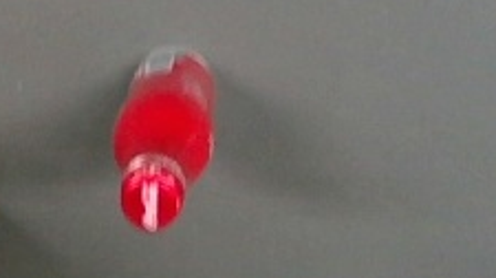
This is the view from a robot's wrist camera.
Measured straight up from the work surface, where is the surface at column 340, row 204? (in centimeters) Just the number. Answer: 0.0
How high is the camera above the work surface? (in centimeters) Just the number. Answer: 52.3
